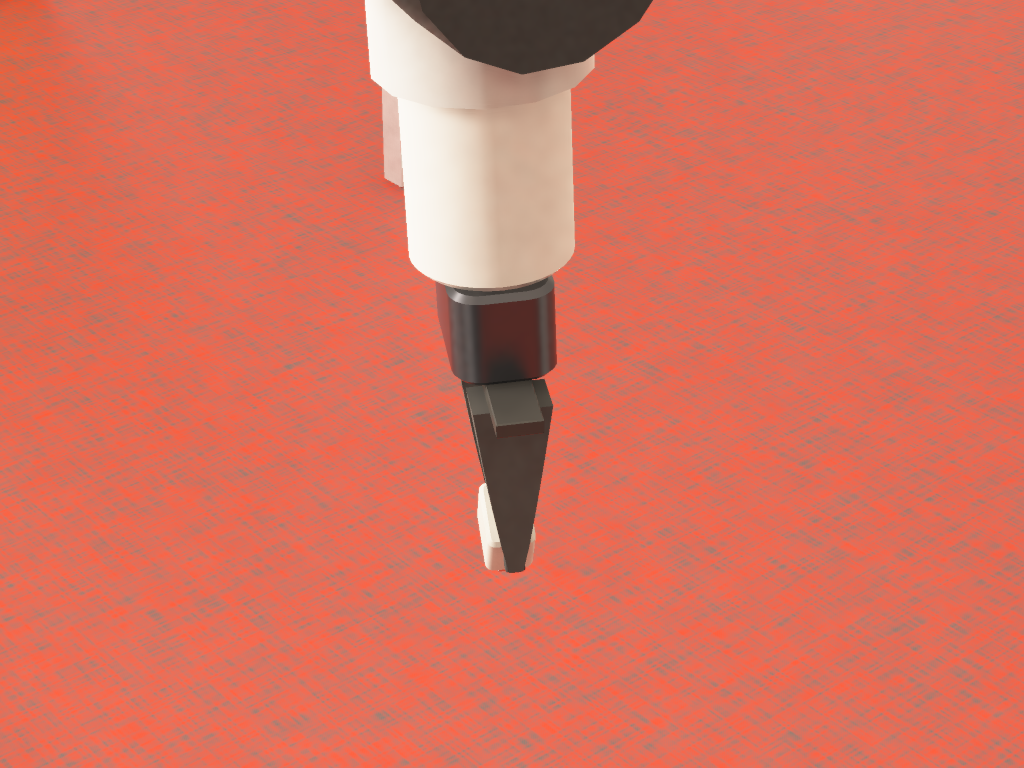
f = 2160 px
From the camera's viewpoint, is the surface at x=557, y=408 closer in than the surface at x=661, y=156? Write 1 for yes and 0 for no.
1

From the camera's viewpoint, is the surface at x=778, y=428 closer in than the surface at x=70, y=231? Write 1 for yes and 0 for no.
1

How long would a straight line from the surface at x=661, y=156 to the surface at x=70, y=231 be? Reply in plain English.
Straight-line distance, the surface at x=661, y=156 to the surface at x=70, y=231: 0.92 meters.

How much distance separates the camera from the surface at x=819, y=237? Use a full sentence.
From the viewpoint of this photo, the surface at x=819, y=237 is 3.13 meters away.

